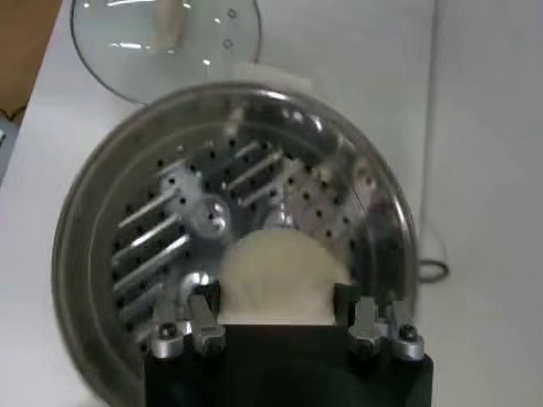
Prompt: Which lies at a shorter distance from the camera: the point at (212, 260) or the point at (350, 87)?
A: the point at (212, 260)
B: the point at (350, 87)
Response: A

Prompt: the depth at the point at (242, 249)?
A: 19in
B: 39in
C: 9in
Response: C

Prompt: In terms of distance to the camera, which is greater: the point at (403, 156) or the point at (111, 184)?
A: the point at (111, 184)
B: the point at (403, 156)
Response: B

